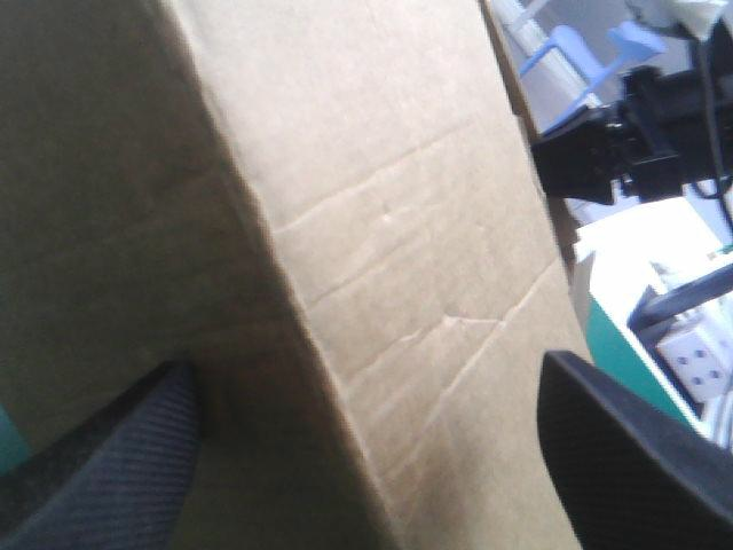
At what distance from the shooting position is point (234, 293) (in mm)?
107

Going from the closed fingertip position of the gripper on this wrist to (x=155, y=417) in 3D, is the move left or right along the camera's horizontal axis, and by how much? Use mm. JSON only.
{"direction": "left", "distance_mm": 37}

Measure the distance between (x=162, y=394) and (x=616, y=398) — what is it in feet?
0.26

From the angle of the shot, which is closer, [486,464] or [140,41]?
[140,41]

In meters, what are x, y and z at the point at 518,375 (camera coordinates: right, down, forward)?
(0.048, 0.040, 0.176)

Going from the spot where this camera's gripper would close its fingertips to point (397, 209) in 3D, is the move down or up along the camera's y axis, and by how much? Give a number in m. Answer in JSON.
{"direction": "up", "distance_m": 0.041}

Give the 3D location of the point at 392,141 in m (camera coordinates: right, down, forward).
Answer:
(0.008, -0.027, 0.143)

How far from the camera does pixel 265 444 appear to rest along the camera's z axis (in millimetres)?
117

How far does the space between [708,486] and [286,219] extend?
0.07 m

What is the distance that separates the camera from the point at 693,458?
0.251ft

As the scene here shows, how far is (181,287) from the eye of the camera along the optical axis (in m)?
0.11

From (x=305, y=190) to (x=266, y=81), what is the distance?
0.02 meters

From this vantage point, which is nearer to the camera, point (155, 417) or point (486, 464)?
point (155, 417)

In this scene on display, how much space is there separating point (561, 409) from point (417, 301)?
0.04 metres

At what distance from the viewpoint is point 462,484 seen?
13.7cm

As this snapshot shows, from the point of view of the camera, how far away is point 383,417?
4.62 inches

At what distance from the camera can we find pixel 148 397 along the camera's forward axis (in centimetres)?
9.8

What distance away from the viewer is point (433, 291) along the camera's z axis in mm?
145

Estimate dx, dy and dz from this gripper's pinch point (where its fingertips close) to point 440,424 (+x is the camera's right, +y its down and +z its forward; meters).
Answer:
(0.017, 0.011, 0.015)

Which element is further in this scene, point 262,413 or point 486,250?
point 486,250

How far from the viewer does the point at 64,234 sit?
0.404ft

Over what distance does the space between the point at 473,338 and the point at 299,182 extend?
0.246 feet

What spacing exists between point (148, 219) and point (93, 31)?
35 mm

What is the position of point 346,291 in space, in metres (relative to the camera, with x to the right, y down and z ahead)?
(-0.003, 0.009, 0.116)

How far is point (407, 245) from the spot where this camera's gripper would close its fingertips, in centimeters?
3.8
